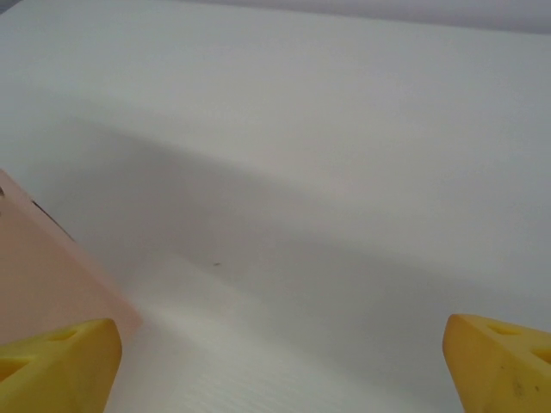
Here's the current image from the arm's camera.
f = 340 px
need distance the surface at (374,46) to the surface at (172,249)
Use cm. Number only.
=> 34.1
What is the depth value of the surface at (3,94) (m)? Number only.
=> 0.440
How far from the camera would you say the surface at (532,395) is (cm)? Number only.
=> 6.4
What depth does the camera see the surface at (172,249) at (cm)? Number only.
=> 28.3
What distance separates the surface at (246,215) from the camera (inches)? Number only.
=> 11.6
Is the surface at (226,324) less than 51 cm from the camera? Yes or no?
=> yes
